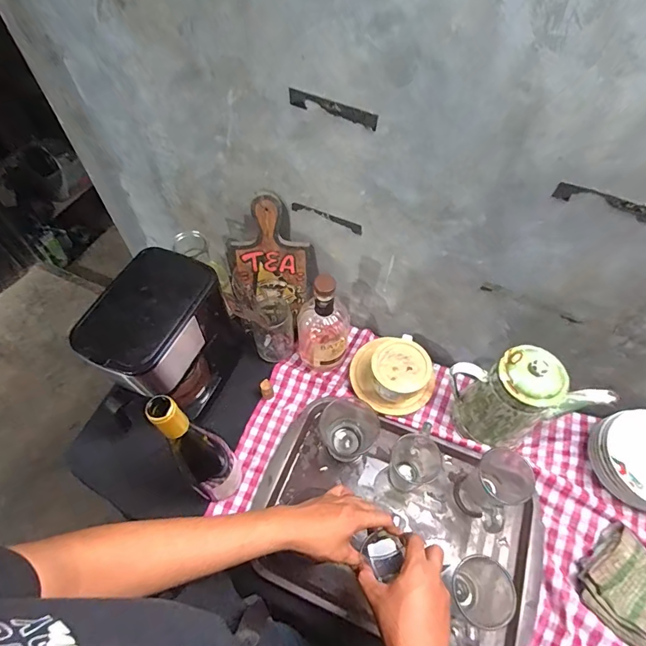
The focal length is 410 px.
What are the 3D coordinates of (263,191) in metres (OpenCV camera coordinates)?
(-0.097, -0.214, 0.671)

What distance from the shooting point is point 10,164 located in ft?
6.688

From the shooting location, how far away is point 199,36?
53.0 centimetres

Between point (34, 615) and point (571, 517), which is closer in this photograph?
point (34, 615)

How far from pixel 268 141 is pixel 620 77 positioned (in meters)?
0.425

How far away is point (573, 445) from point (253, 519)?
0.574 metres

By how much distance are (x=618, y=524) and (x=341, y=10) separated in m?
0.788

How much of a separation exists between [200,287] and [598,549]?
69.8cm

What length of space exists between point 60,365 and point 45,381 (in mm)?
78

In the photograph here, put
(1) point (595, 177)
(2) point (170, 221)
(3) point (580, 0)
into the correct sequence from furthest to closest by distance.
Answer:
(2) point (170, 221) > (1) point (595, 177) > (3) point (580, 0)

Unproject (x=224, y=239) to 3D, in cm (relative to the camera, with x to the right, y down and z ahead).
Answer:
(-20.5, -17.4, 85.9)

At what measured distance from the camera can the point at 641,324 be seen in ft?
1.872

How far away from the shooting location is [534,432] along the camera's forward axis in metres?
0.750

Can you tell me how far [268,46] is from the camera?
0.500 m

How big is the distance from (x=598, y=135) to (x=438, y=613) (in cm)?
51.6

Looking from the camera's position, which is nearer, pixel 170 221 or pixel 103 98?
pixel 103 98

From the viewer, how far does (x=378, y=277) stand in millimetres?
739

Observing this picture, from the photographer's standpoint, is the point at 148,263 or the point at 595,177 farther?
the point at 148,263

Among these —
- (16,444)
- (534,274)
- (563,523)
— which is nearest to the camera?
(534,274)

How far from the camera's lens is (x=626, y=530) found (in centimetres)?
61.4

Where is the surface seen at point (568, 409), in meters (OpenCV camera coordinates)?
(0.373, 0.131, 0.628)

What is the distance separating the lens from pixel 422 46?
1.393 feet

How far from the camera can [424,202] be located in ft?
1.886
